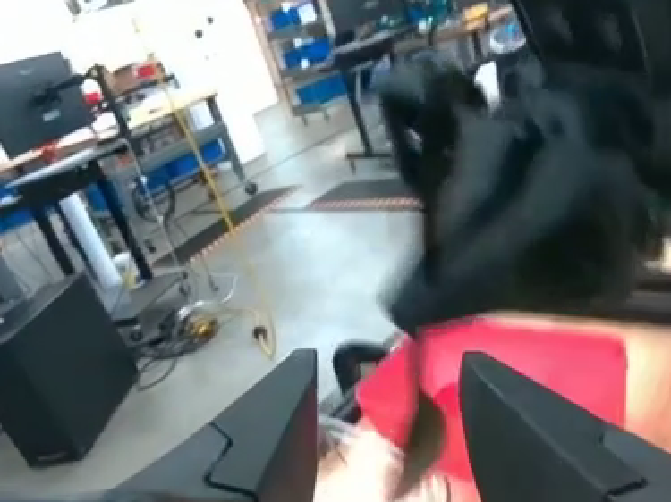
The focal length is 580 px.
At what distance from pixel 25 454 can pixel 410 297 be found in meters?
2.483

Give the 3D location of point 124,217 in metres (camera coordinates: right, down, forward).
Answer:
(-1.221, -0.195, 3.364)

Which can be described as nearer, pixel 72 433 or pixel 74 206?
pixel 72 433

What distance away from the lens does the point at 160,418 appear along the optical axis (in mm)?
2267

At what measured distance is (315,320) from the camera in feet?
8.638

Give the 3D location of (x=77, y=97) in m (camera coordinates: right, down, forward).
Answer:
(-1.346, -0.803, 3.053)

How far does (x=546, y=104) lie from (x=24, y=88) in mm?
3061

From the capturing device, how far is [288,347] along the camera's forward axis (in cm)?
248.1

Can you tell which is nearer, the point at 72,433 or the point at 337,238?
the point at 72,433

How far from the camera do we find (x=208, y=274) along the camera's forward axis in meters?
3.620

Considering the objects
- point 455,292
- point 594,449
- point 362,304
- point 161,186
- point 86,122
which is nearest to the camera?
point 594,449

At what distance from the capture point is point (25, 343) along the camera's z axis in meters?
2.062

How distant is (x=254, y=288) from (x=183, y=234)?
1345 mm

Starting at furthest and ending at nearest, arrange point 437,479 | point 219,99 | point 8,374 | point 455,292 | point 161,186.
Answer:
point 219,99 → point 161,186 → point 8,374 → point 437,479 → point 455,292

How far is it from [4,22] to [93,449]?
13.519 ft

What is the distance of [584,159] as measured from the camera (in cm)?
18.2

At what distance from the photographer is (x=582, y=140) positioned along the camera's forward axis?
0.610 feet

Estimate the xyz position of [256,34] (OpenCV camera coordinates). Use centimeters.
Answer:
(-79.0, -217.4, 590.7)

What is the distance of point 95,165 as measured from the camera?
3116mm

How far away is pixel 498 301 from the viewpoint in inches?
7.36

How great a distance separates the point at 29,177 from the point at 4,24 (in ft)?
8.929

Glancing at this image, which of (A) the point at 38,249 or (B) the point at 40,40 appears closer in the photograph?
(A) the point at 38,249

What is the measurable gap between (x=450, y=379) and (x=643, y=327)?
183mm
